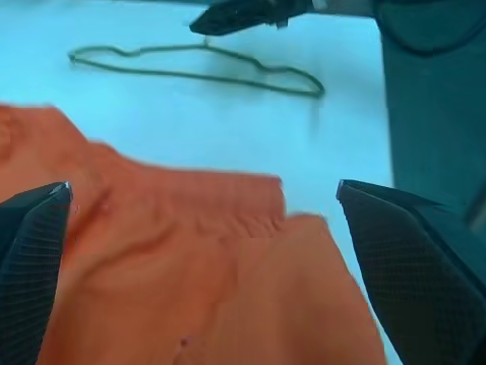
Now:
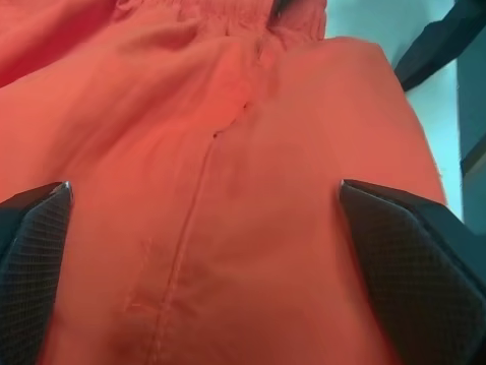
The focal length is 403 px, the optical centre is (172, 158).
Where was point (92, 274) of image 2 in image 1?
out of view
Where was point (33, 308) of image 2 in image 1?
on the gripper
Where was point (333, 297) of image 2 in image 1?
out of view
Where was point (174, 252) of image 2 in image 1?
out of view
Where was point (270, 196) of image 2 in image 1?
out of view
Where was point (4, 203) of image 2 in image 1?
on the gripper
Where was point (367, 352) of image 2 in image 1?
out of view
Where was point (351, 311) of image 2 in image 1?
out of view
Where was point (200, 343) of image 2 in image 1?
out of view
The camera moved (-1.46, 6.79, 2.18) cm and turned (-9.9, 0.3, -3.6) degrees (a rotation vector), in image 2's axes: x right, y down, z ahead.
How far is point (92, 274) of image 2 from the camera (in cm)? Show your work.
Same point in image 1: out of view, so can't triangulate
Depth ≈ 9.2 cm
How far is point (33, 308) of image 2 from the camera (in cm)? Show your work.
Same point in image 1: it moves with the camera, so can't triangulate
Depth ≈ 7.4 cm
